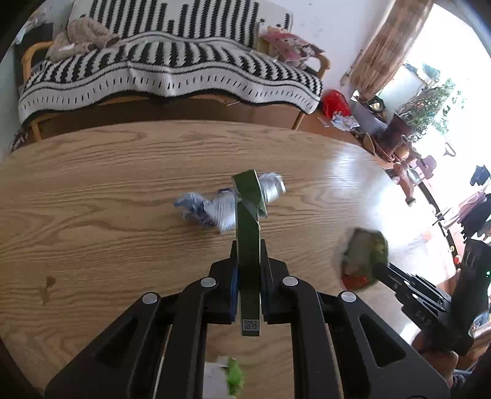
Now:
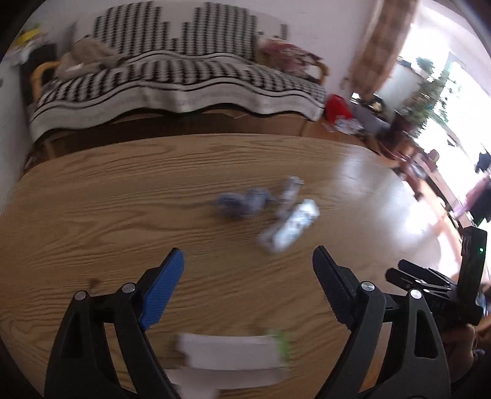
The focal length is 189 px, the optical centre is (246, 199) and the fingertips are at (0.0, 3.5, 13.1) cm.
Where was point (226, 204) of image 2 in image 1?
[187, 205]
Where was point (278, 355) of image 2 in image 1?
[227, 389]
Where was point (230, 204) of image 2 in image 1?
[192, 205]
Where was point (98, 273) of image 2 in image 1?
[54, 272]
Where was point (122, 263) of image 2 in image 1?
[76, 263]
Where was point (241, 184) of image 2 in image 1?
[213, 179]
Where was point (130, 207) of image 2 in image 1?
[89, 201]
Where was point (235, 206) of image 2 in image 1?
[198, 208]
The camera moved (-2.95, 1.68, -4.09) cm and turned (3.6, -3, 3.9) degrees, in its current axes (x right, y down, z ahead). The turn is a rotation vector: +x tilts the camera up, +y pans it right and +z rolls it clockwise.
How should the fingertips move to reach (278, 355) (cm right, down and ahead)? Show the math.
In image 1: (227, 389)
Lens distortion: too large to triangulate
Estimated depth: about 13.2 cm
Right of the camera: about 3.1 cm
Down from the camera: about 15.1 cm
From the fingertips = (right, down, depth) - fingertips = (3.1, 15.1, 13.2) - (0.0, 3.5, 13.1) = (3.1, 11.6, 0.1) cm
Between the fingers? no
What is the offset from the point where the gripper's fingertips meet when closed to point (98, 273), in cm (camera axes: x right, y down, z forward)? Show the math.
In image 1: (54, 272)
Lens distortion: too large to triangulate
Estimated depth: about 16.6 cm
Right of the camera: about -18.4 cm
Down from the camera: about 9.2 cm
From the fingertips = (right, down, depth) - fingertips = (-18.4, 9.2, 16.6) - (0.0, 3.5, 13.1) = (-18.4, 5.7, 3.5) cm
Between the fingers? no
